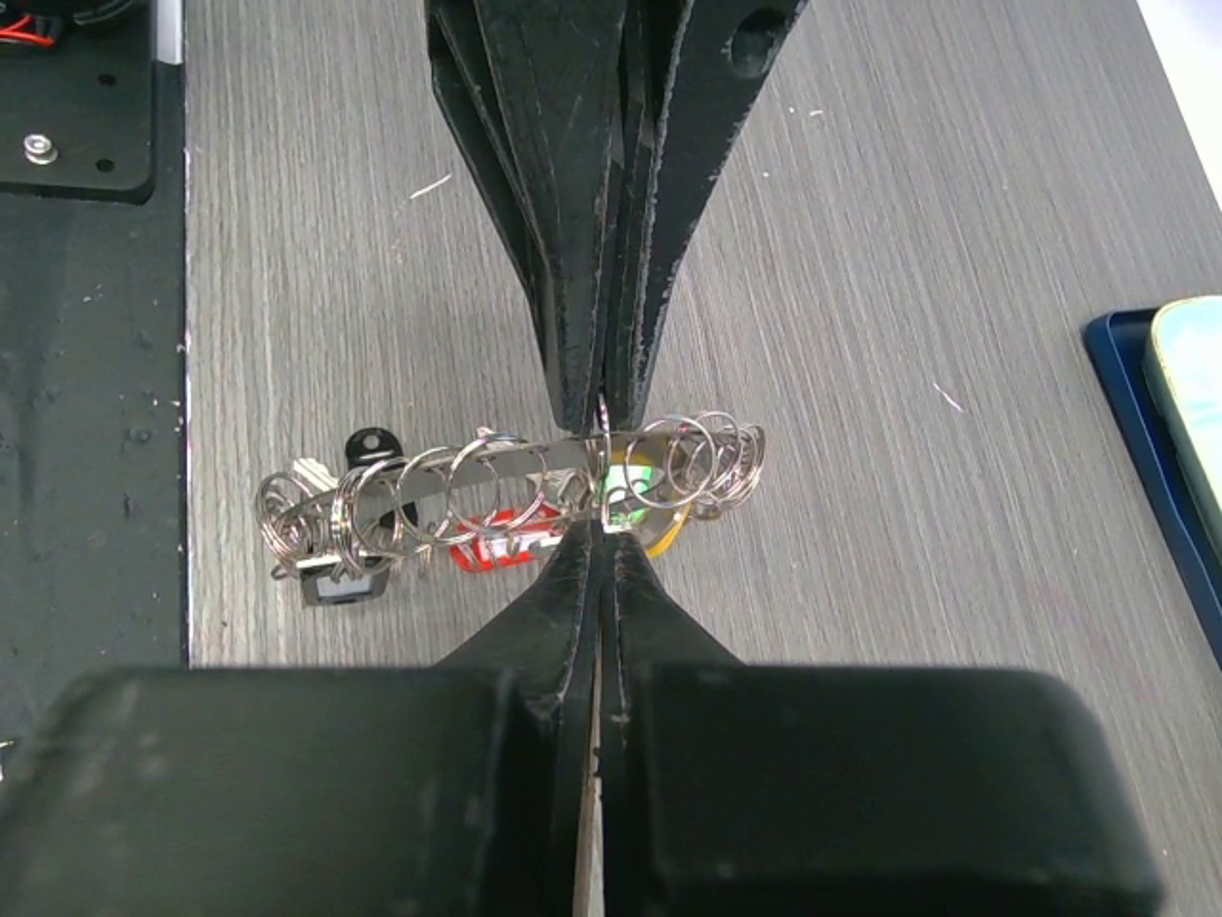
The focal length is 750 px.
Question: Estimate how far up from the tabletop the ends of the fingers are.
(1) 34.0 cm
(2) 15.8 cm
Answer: 2

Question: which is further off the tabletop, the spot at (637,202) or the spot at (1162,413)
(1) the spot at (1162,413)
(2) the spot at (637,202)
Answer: 2

